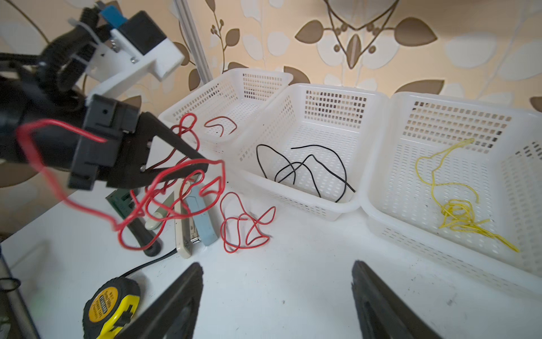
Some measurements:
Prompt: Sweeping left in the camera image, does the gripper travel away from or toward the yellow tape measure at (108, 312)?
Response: toward

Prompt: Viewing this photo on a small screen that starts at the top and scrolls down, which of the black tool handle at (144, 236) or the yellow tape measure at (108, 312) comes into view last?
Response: the yellow tape measure

